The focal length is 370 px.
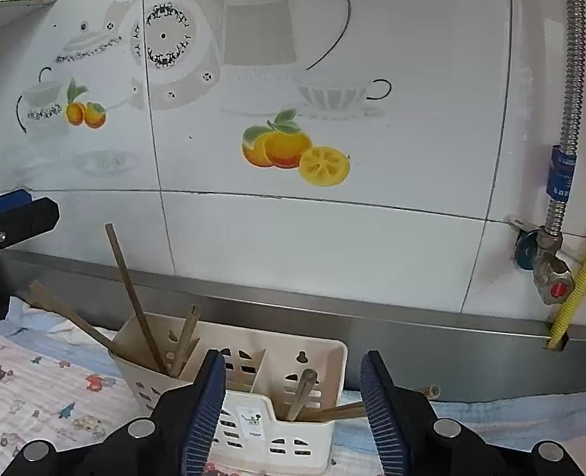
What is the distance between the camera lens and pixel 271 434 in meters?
0.266

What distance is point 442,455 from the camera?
0.225 feet

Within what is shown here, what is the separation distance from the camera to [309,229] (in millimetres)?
357

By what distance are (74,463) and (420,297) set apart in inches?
13.84

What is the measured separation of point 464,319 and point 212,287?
0.279 meters

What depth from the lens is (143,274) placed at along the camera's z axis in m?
0.428

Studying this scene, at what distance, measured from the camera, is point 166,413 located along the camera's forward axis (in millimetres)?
85

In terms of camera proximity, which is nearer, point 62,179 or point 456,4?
point 456,4

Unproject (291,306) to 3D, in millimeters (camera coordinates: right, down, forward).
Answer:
(-1, 71, 375)

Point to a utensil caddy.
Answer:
(268, 399)

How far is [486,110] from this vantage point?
10.41 inches

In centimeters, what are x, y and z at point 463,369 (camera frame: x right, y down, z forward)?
(18.9, 14.1, 35.4)

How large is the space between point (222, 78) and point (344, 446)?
38.1cm

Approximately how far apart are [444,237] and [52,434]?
48.7 centimetres

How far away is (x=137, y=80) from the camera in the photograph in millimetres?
322

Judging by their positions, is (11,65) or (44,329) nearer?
(11,65)

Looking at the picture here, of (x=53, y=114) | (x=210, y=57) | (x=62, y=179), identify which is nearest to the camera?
(x=210, y=57)

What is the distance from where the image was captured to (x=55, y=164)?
39.3cm
